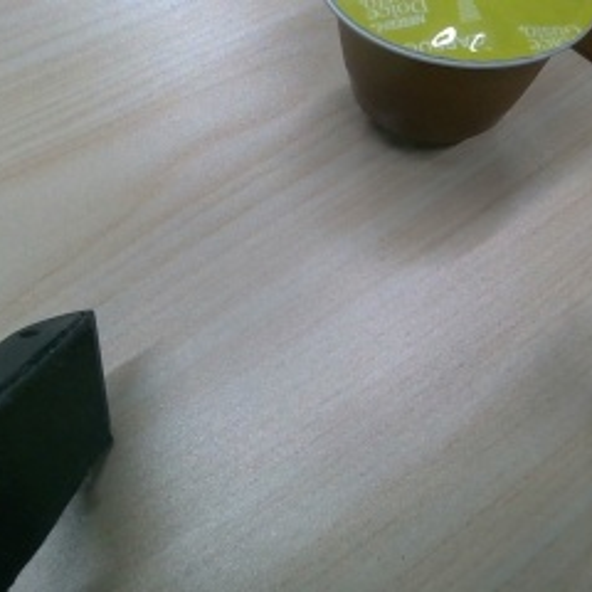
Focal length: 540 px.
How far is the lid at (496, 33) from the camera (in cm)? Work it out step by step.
Actual size ≈ 3.9 cm
Endpoints: (361, 33), (585, 33)
Apparent size = 585 − 361 = 224 px
Depth = focal length × actual size ÷ apparent size = 540 × 3.9 ÷ 224 = 9.4 cm
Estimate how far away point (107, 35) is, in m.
0.15
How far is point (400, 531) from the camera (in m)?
0.10
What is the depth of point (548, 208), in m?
0.12
